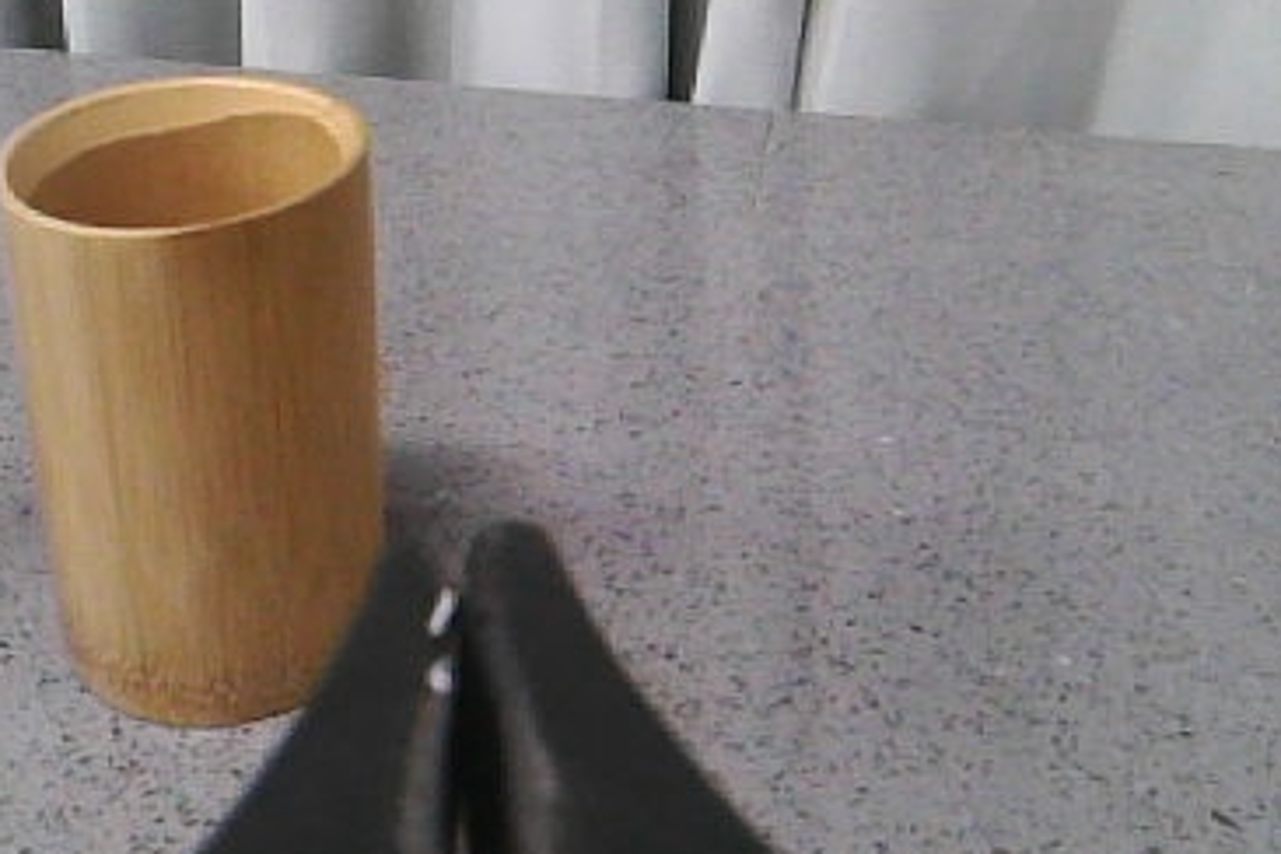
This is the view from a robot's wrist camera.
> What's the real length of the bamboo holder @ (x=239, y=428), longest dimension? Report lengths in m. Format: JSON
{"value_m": 0.146}
